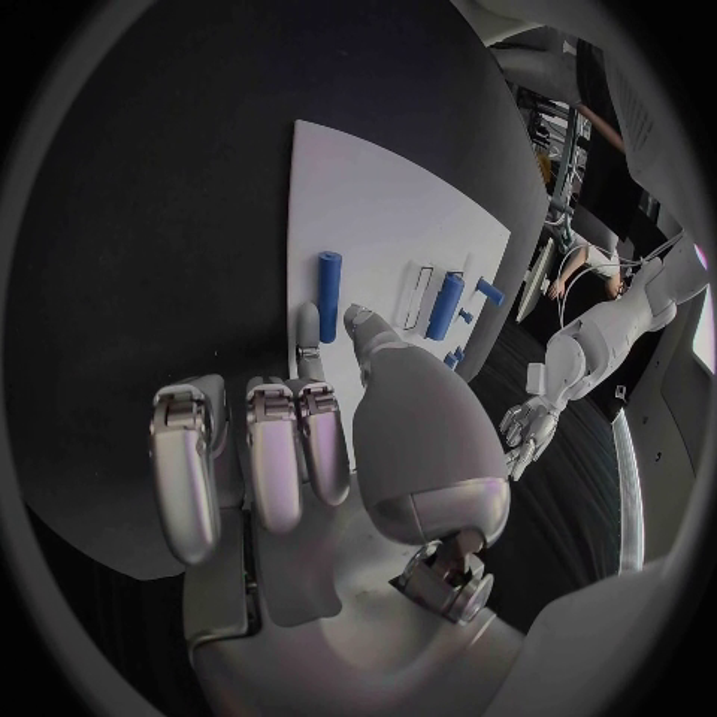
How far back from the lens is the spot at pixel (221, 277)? 3.6 inches
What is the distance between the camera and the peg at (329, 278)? 4.6 inches
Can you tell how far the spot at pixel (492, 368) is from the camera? 56.0 inches
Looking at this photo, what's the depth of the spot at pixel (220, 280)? 3.6 inches
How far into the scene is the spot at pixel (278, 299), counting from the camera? 4.8 inches
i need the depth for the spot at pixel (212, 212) 2.9 inches
